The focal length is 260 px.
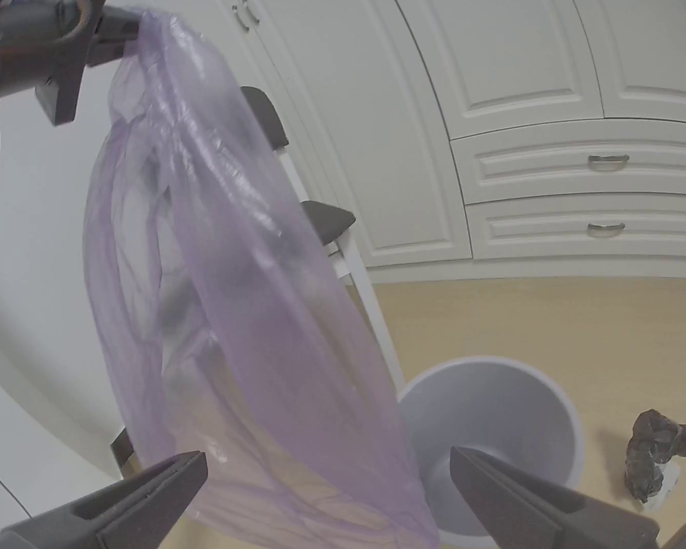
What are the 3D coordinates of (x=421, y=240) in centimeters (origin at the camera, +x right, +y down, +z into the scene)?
(25.5, -11.4, 86.4)

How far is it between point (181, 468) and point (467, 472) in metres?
0.095

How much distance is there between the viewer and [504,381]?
30.1 cm

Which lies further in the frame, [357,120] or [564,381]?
[357,120]

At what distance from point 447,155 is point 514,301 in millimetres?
445

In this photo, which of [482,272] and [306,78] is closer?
[306,78]

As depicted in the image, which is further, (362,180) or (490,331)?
(362,180)

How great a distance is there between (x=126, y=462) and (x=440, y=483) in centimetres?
107.9

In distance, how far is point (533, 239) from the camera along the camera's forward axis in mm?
684

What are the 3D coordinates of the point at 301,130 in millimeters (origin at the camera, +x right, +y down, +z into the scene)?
(-127, -468, 817)

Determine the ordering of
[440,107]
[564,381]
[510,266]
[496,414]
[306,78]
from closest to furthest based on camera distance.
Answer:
[496,414] → [564,381] → [440,107] → [306,78] → [510,266]

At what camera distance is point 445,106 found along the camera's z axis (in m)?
0.610

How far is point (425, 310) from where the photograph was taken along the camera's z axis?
822 mm

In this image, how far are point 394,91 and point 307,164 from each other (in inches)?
14.39

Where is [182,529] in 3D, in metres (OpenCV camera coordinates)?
(-0.394, 0.610, 0.393)

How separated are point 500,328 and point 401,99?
0.649 metres

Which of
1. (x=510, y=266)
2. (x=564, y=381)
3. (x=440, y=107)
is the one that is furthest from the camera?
(x=510, y=266)

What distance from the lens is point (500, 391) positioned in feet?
1.014

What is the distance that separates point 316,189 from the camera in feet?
3.033

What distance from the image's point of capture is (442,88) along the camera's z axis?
588mm

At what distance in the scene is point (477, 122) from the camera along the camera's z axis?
1.953ft

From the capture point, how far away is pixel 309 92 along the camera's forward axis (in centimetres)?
73.0

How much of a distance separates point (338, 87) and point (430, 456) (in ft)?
2.967
